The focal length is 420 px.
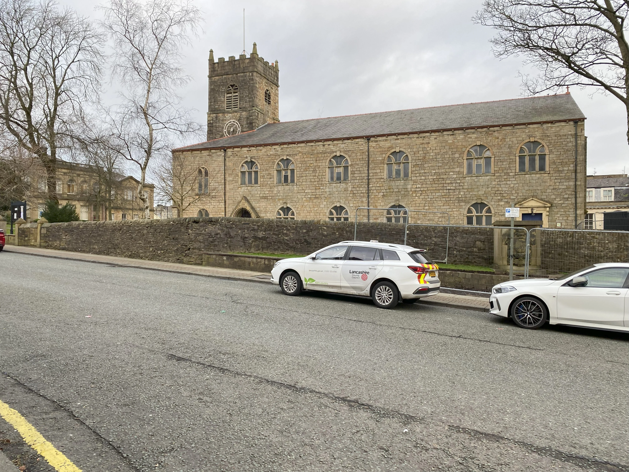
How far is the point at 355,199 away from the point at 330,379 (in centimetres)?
2592

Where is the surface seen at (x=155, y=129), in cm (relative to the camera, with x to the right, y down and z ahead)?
(-1037, -693, 2761)

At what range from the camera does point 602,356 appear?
647cm

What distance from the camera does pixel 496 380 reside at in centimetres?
503

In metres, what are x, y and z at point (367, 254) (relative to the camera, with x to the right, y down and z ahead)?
(1.31, 0.46, 10.47)

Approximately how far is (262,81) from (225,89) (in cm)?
373

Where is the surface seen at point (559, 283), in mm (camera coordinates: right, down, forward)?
(4815, 924, 8289)

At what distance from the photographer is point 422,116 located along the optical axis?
102 feet

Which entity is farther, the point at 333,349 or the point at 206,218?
the point at 206,218

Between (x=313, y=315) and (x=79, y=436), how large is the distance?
5496 mm

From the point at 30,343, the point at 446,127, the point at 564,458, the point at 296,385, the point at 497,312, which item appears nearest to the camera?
the point at 564,458

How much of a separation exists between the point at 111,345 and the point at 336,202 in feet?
84.2

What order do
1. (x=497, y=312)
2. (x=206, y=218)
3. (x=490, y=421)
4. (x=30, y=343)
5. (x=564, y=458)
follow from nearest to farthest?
(x=564, y=458) → (x=490, y=421) → (x=30, y=343) → (x=497, y=312) → (x=206, y=218)

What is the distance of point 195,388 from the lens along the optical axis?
4406 mm

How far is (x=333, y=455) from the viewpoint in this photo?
3195 millimetres

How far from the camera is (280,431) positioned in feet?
11.6

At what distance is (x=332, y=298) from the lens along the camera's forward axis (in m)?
11.1

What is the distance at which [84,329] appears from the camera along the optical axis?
6586mm

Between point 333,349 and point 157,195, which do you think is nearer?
point 333,349

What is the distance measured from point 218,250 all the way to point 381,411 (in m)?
15.3

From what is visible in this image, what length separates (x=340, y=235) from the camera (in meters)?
17.0

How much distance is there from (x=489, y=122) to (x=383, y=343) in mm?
24611

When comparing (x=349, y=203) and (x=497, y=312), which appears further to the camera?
(x=349, y=203)
